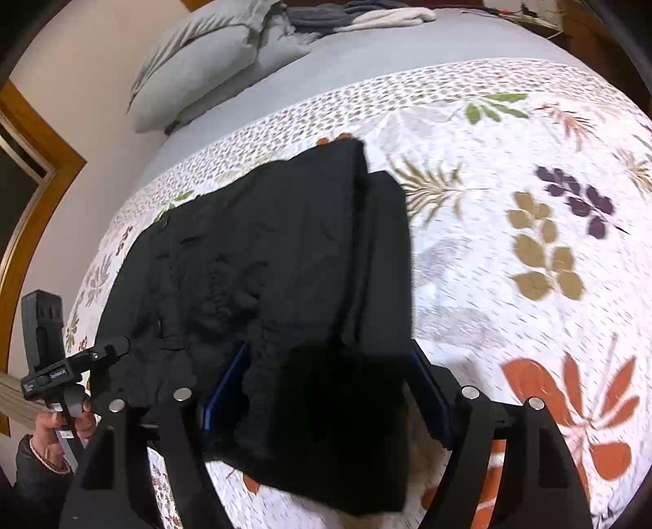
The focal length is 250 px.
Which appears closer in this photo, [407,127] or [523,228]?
[523,228]

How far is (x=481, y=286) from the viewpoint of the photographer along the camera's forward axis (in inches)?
5.24

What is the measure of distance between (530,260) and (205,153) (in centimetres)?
64.8

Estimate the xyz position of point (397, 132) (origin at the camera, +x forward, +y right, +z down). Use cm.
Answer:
(24.5, 8.4, -16.7)

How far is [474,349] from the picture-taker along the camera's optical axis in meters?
0.12

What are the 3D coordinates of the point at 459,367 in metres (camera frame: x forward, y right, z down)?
(0.120, 0.076, 0.051)

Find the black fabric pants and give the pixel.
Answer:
[285, 261]

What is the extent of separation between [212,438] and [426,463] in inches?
4.39

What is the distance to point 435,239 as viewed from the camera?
6.46 inches

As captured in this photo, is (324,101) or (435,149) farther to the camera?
(324,101)

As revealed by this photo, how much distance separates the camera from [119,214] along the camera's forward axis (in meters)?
0.68

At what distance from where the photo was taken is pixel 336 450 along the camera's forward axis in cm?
8.3

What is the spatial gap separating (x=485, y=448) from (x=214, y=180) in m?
0.50

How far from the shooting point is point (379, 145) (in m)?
0.25

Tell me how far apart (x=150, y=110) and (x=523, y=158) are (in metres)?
1.24

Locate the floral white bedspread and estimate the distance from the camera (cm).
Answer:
[509, 212], 14.2 cm

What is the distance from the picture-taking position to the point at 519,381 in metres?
0.10

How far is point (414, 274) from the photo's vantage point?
0.16 metres

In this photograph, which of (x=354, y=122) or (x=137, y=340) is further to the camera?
(x=354, y=122)
